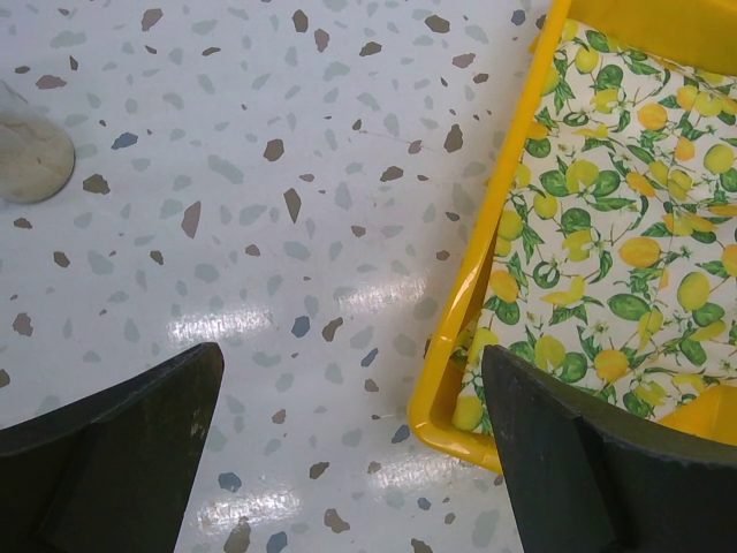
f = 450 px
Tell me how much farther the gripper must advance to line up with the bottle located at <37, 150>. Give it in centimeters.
The fingertips would draw level with the bottle located at <37, 150> after a forward move of 18.1 cm.
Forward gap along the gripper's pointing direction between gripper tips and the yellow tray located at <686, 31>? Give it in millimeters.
Counting only the direction the gripper points, the yellow tray located at <686, 31> is ahead of the jaw tips by 293 mm.
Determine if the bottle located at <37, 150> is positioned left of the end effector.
yep
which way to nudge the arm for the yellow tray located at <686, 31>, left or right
The lateral correction needed for the yellow tray located at <686, 31> is to the right.
